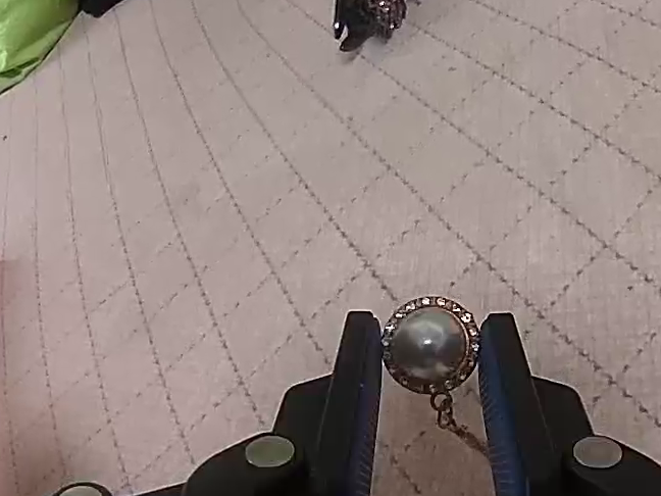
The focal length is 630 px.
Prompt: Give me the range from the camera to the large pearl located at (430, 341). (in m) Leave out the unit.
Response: 0.12

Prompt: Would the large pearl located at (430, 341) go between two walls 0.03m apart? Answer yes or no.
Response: Yes.

